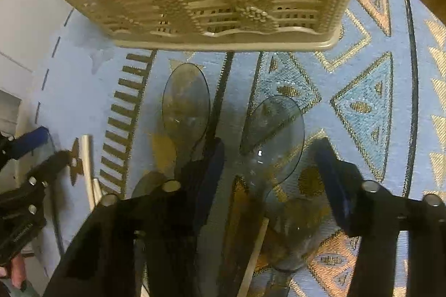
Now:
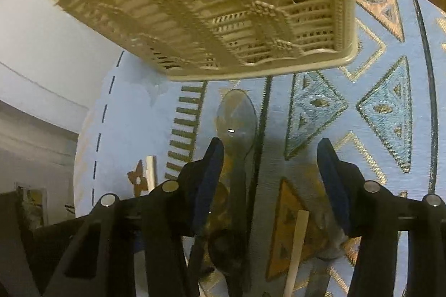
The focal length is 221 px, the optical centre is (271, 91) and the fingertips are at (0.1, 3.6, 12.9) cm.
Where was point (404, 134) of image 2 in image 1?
[381, 139]
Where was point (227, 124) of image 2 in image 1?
[174, 104]
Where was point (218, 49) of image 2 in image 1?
[174, 10]
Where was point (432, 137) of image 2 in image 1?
[410, 145]
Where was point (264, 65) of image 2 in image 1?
[227, 37]
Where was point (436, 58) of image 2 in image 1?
[422, 61]
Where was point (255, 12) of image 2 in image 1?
out of view
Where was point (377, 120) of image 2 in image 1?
[353, 119]
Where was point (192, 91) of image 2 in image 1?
[138, 61]
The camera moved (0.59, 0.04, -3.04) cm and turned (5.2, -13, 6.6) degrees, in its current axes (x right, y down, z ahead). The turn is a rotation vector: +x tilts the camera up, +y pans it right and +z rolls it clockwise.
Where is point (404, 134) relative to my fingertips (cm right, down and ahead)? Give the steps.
Same point in image 1: (381, 139)
Lens distortion: too large to triangulate
Estimated depth ≈ 13.5 cm
Right of the camera ≈ 9.5 cm
Down from the camera ≈ 3.1 cm
Offset = (right, down, depth) - fingertips = (9.5, 3.1, 13.5) - (0.1, 3.6, 12.9) = (9.4, -0.5, 0.6) cm
Is that point where the fingertips would close? no
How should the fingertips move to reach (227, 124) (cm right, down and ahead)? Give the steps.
Same point in image 1: (174, 104)
Lens distortion: small
Without the rotation = (174, 104) rotated by (-5.2, 13, -6.6) degrees = (232, 130)
Parallax in y = 130 - 124 = 6 px, too small to triangulate
Estimated depth ≈ 17.9 cm
Right of the camera = (x - centre x) × depth / focal length = (227 - 271) × 17.9 / 221 = -3.6 cm
Down from the camera = (y - centre y) × depth / focal length = (124 - 91) × 17.9 / 221 = 2.7 cm
Offset = (right, down, depth) - fingertips = (-3.6, 2.7, 17.9) - (0.1, 3.6, 12.9) = (-3.7, -0.9, 5.0) cm
Is that point where the fingertips would close? no
